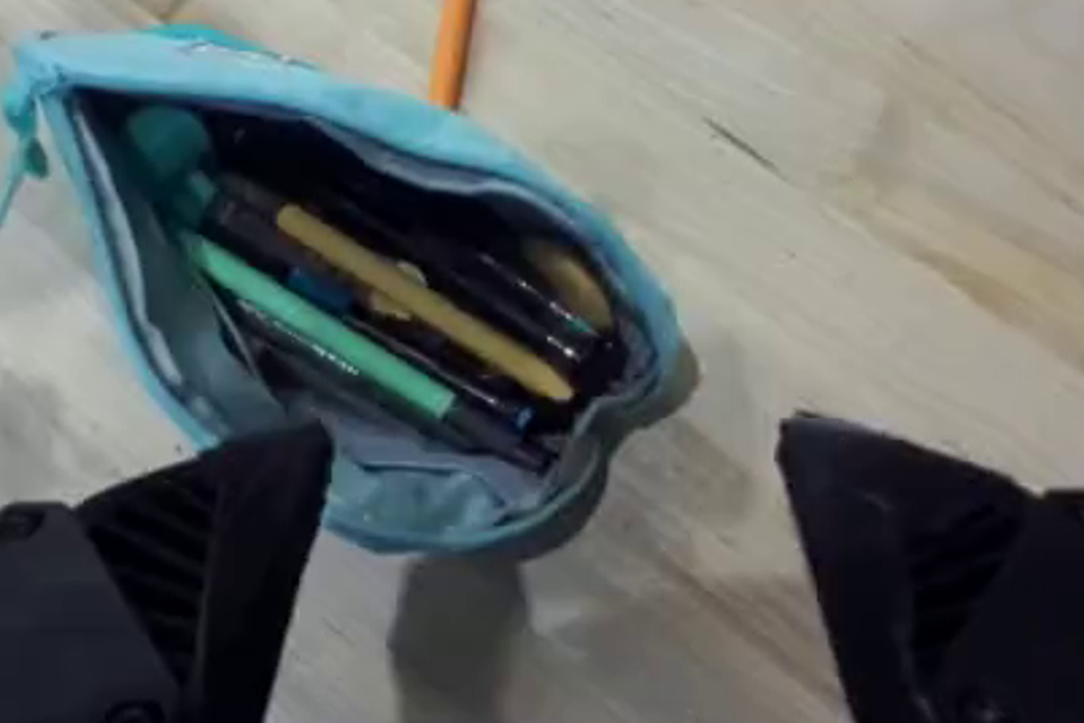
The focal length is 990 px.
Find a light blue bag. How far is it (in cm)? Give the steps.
Position in the image: (432, 497)
Opposite edges: (207, 443), (422, 104)
Size in the image = √((422 − 207)² + (443 − 104)²) = 401 px
Real size ≈ 10.7 cm
Distance = focal length × real size / size in the image = 990 × 10.7 / 401 = 26.4 cm
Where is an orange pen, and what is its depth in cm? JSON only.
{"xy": [457, 49], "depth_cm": 36.1}
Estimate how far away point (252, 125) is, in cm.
33.5
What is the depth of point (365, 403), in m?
0.312
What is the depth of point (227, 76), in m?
0.269
